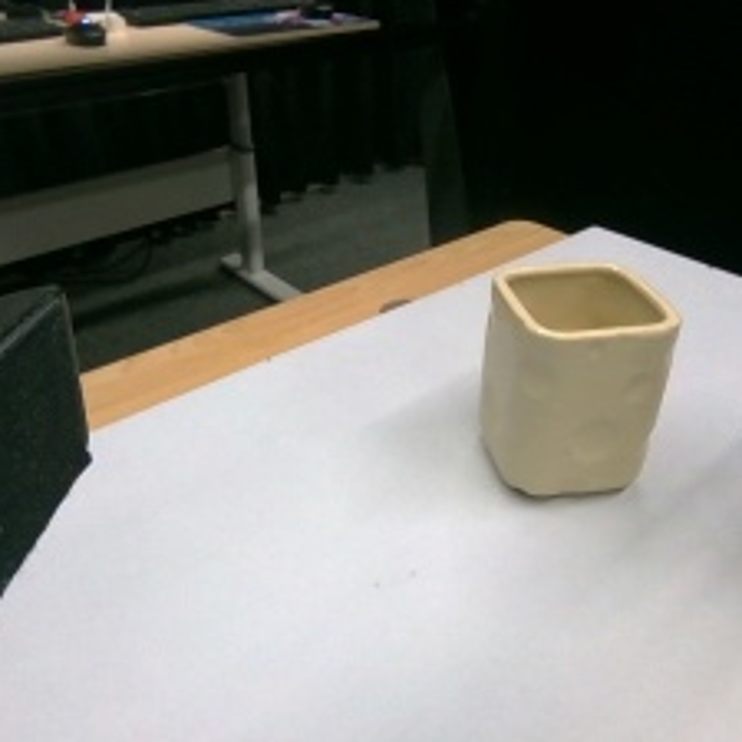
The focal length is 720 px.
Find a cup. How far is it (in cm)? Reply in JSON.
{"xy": [578, 380], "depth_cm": 35.3}
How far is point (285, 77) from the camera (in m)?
2.47
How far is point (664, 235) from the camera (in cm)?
128.1
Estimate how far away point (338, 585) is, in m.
0.35
